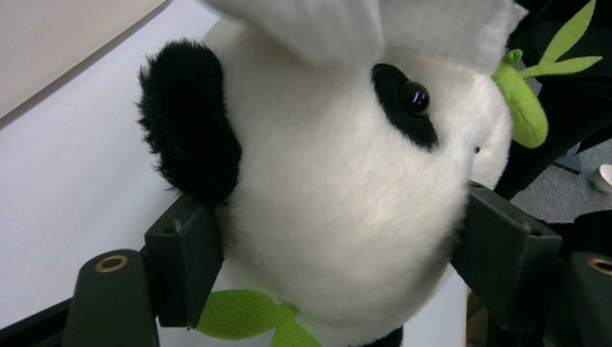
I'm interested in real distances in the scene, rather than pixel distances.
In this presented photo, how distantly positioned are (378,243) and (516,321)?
0.116 ft

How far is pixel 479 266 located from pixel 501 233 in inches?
0.45

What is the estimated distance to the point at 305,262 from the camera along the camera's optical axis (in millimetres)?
93

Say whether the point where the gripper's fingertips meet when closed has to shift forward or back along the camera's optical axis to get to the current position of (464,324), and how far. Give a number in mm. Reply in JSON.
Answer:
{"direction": "forward", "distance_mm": 76}

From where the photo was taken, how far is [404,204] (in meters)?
0.09

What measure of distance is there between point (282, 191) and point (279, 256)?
0.88 inches

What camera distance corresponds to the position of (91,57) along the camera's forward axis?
236 mm

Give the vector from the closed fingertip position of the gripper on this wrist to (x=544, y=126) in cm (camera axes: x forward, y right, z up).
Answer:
(1.4, 8.8, 2.7)

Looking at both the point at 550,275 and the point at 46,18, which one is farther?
the point at 46,18

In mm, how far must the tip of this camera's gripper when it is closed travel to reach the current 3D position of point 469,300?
295

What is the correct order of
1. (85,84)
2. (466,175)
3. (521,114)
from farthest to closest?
(85,84), (521,114), (466,175)

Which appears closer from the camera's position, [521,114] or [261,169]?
[261,169]

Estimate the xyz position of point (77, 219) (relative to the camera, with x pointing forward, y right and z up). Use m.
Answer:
(0.182, -0.134, -0.026)

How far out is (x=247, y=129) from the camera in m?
0.09

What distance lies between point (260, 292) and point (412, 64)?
0.289 feet

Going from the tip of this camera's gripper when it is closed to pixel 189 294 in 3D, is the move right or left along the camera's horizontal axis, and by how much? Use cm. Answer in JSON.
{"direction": "left", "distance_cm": 3.4}

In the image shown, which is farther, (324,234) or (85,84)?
(85,84)

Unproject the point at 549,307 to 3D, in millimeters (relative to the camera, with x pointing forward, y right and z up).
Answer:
(63, 49, -27)

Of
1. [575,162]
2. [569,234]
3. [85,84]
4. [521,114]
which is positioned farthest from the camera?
[575,162]

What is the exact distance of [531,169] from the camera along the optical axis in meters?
0.47

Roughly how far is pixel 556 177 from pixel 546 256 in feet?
4.89

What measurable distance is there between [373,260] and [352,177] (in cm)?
2.5

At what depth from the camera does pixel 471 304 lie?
325mm

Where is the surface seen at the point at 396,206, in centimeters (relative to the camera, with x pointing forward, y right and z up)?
(8.8, 2.5, -0.9)

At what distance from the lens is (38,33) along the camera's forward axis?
193 mm

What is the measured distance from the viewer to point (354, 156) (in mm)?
86

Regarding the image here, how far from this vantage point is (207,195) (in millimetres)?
79
